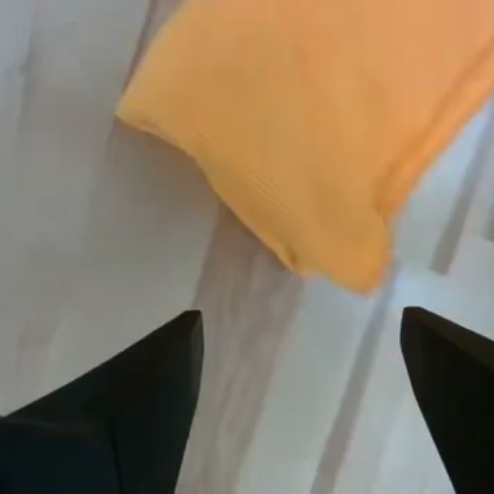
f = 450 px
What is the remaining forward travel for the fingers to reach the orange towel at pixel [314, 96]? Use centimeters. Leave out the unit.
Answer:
7.1
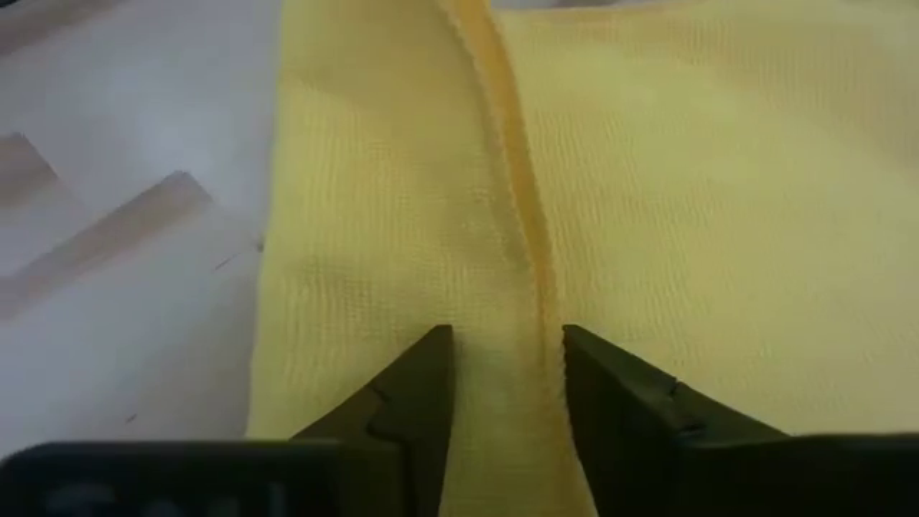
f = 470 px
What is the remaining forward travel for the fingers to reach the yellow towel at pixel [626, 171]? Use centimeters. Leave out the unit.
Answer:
4.0
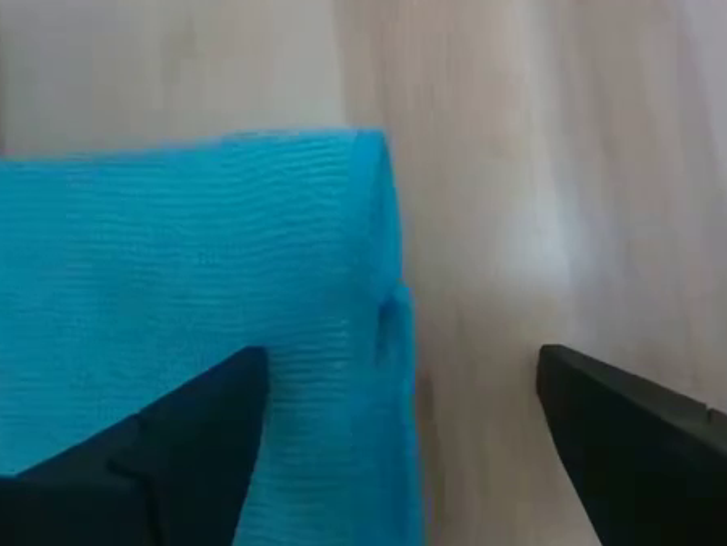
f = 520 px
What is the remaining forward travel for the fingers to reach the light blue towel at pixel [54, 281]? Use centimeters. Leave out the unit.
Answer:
1.4
